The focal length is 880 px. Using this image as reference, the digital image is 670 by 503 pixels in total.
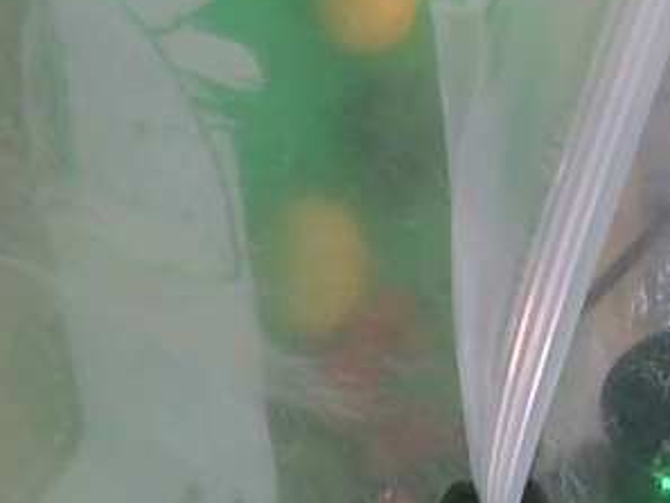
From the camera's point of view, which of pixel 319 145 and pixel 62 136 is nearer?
pixel 62 136

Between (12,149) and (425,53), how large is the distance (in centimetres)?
16.4

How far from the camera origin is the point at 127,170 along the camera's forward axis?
1.148 ft

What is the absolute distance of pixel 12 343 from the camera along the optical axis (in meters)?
0.345

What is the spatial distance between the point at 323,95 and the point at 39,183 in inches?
4.50

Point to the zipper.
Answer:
[635, 46]

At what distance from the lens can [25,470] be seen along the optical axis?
1.135 feet

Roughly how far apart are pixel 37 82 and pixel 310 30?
0.351 ft

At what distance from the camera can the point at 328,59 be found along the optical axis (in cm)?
37.2

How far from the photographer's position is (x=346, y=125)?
372 millimetres

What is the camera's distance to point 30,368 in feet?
1.136

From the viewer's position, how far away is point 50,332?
0.347 meters

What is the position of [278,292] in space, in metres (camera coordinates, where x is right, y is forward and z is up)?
(-0.021, 0.364, -0.016)

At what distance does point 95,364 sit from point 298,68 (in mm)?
141

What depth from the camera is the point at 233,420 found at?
0.354m

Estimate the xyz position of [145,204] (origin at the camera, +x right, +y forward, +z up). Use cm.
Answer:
(-7.1, 35.1, 1.8)
